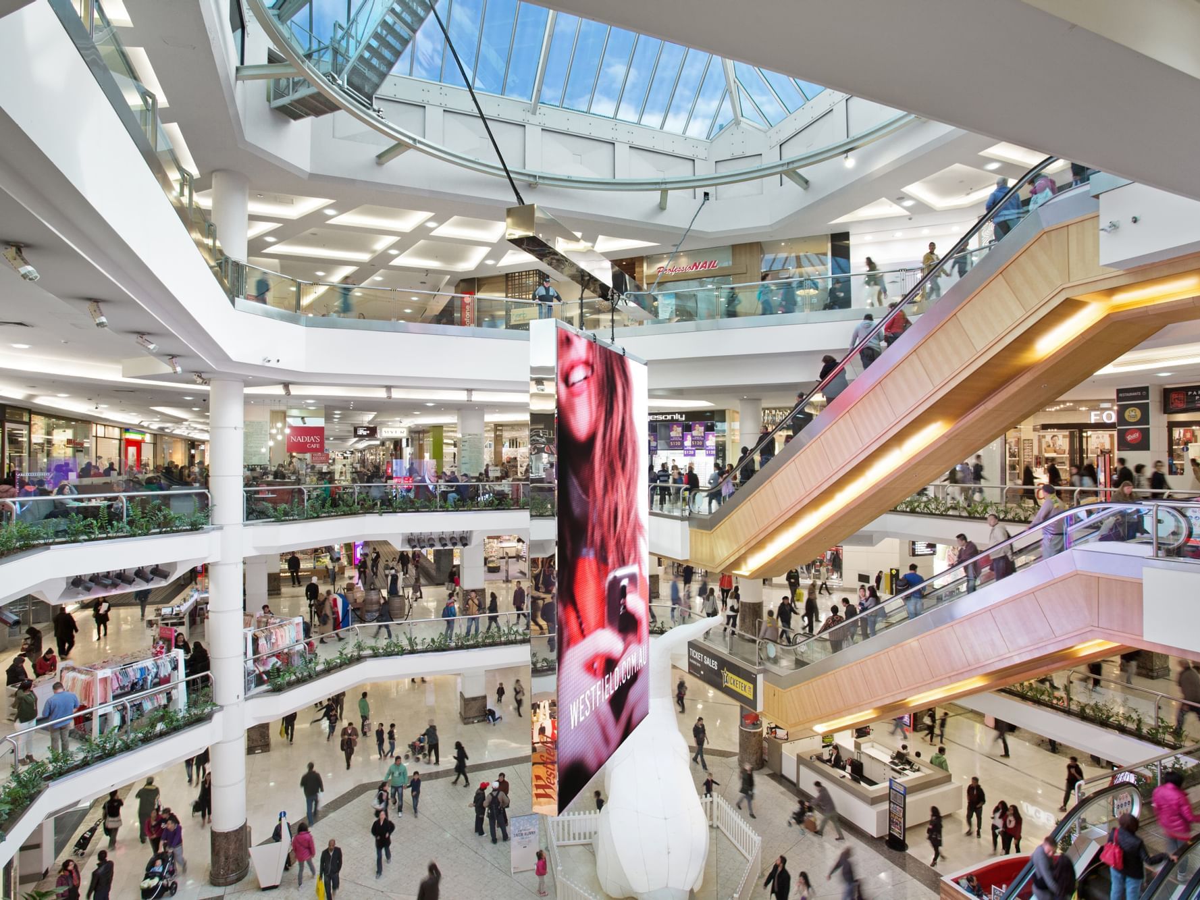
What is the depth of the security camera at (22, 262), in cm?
457.4
